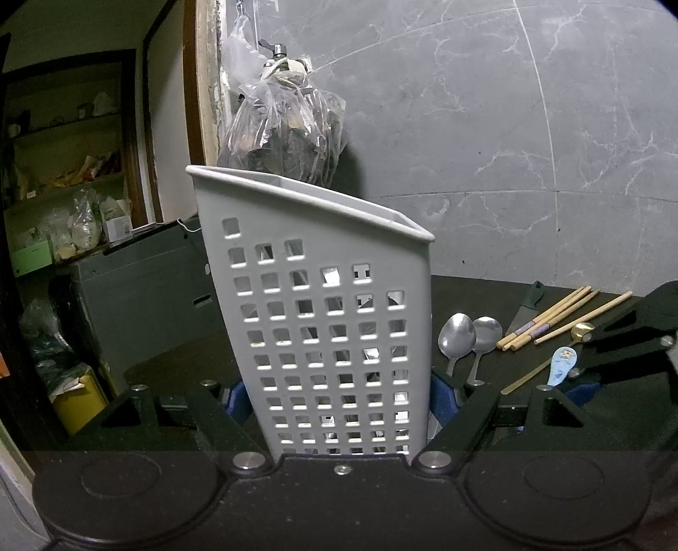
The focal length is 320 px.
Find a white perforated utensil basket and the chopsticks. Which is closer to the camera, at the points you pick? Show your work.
White perforated utensil basket: at (330, 321), depth ≈ 9.9 cm
Chopsticks: at (552, 321), depth ≈ 29.5 cm
Compare the depths: 9.9 < 29.5
Answer: white perforated utensil basket
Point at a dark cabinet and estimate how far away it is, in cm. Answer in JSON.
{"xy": [140, 297], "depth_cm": 84.0}
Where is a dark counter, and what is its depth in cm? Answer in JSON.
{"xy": [500, 297], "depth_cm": 39.9}
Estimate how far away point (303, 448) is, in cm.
11.7
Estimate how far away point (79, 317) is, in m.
0.848
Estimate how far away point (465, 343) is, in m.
0.275
